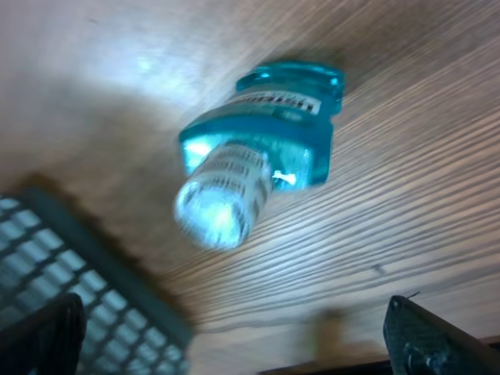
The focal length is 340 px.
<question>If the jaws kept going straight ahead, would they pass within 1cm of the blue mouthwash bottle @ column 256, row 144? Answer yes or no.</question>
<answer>No</answer>
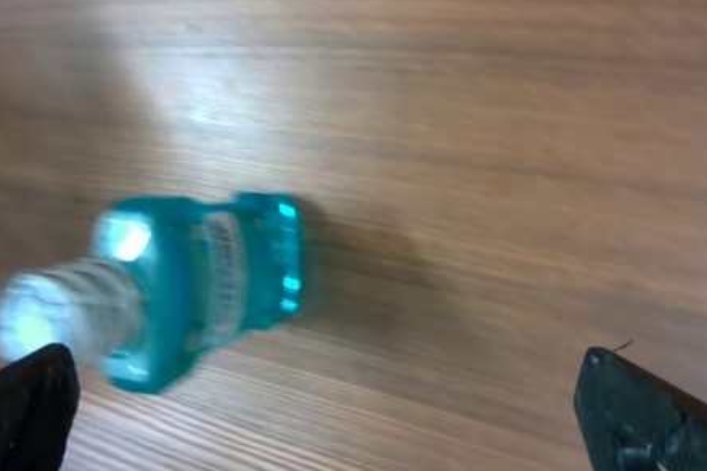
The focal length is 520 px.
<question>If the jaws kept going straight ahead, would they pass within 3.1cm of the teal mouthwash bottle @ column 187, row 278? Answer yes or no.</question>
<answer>No</answer>
